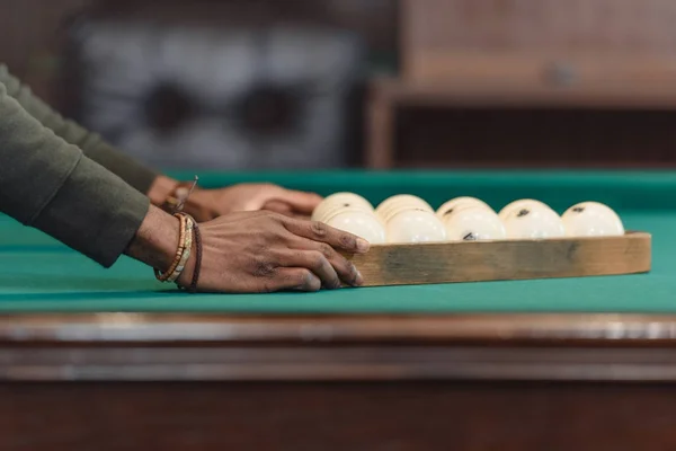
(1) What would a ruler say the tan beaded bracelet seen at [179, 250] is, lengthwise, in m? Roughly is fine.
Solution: Somewhere around 0.07 meters.
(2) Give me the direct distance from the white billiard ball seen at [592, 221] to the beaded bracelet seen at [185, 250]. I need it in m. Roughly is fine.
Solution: ~0.47 meters
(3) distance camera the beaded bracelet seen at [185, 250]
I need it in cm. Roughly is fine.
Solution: Maybe 155 centimeters.
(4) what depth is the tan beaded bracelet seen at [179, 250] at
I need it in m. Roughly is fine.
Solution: It's roughly 1.55 meters from the lens.
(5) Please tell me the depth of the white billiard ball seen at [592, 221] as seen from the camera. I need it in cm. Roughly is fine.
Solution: 173 centimeters or so.
